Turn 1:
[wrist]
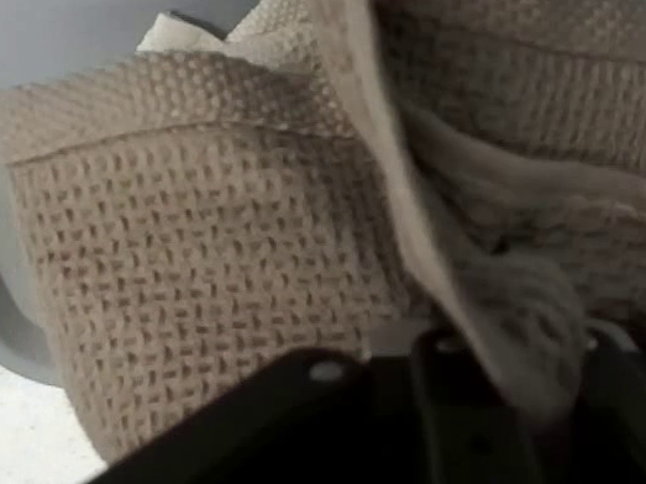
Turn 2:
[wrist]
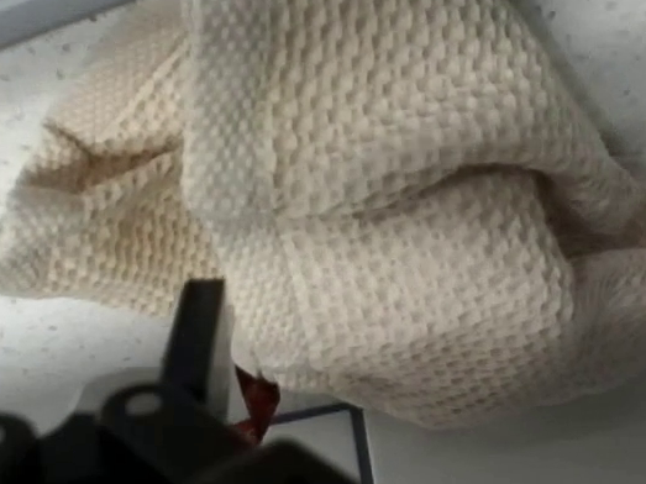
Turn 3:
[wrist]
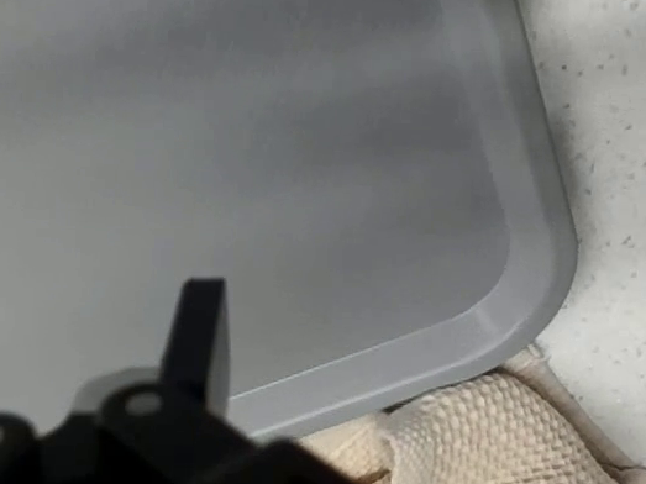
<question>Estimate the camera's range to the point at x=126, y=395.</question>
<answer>Its depth is about 115 mm.</answer>
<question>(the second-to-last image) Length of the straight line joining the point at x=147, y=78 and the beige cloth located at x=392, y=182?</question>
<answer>Roughly 81 mm.</answer>
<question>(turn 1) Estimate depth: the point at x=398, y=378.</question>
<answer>I'd estimate 124 mm.</answer>
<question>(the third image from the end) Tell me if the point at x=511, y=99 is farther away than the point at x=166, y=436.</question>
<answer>Yes</answer>
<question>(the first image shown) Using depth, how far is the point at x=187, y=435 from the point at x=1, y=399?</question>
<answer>Around 400 mm.</answer>
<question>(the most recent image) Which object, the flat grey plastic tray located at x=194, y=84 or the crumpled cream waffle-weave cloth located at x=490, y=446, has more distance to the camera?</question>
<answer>The crumpled cream waffle-weave cloth is the farther one.</answer>
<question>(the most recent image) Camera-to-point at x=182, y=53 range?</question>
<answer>281 mm from the camera.</answer>
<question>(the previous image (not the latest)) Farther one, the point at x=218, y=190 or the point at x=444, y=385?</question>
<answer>The point at x=444, y=385, by depth.</answer>
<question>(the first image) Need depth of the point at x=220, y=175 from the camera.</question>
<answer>It's about 154 mm away.</answer>
